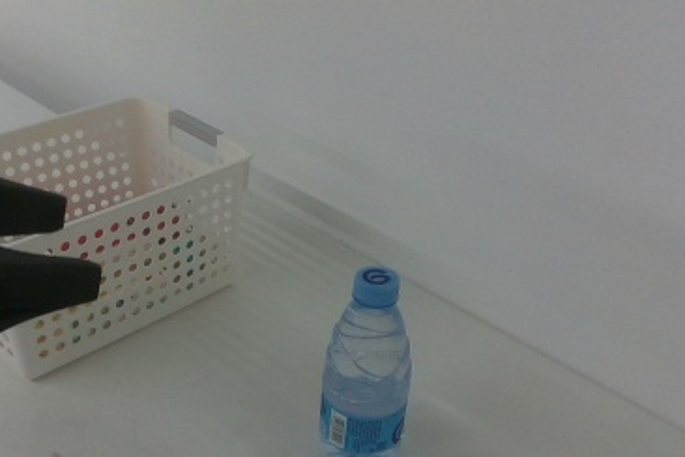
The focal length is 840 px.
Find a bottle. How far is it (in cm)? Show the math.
Position in the image: (365, 371)
Endpoints: (326, 363), (410, 373)
Span in the image = √((410 − 326)² + (373 − 363)²) = 85 px
True span ≈ 5.9 cm
Distance from the camera = focal length × true span ÷ span in the image = 840 × 5.9 ÷ 85 = 58.3 cm
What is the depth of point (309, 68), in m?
0.840
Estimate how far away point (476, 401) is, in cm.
71.3
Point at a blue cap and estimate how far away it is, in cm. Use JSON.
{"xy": [378, 281], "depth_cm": 56.3}
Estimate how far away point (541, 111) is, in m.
0.671
